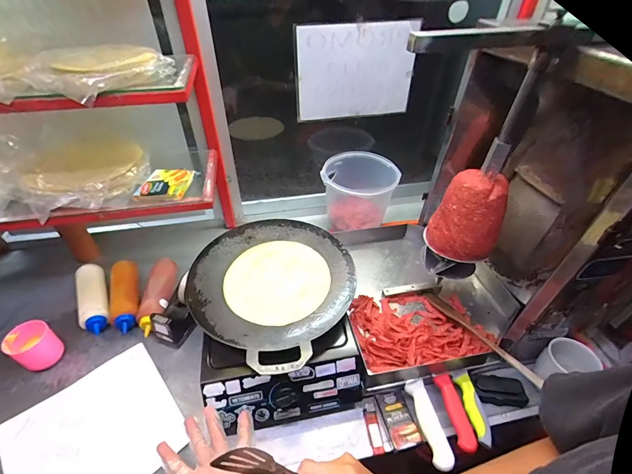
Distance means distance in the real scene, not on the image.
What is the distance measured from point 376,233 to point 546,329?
1.412 feet

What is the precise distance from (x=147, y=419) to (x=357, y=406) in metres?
0.389

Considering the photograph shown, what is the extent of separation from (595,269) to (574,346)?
0.739 ft

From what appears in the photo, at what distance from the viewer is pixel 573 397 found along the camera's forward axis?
0.359 m

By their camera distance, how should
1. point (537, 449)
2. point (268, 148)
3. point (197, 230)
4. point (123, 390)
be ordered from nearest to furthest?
point (537, 449) < point (123, 390) < point (197, 230) < point (268, 148)

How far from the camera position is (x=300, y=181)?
115.8cm

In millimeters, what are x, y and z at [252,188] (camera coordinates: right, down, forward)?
(-246, -185, 1222)

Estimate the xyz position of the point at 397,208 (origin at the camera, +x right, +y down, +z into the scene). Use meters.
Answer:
(0.270, -0.093, 1.056)

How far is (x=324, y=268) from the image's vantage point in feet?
2.191

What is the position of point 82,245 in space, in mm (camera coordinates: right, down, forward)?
(-637, 22, 865)

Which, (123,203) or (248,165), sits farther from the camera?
(248,165)

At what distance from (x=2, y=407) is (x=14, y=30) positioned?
2.413ft

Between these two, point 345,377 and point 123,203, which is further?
point 123,203

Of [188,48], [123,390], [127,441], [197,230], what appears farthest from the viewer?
[197,230]

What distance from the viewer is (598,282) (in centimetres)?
47.9

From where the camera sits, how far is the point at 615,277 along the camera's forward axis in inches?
18.71

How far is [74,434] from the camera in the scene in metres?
0.552

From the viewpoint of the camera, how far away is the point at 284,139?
110.0cm

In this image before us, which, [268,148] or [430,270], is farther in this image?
[268,148]

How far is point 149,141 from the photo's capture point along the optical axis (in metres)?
0.821

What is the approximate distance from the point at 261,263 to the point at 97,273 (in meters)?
0.433

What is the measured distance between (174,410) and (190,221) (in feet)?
1.805

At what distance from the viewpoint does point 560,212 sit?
0.551m
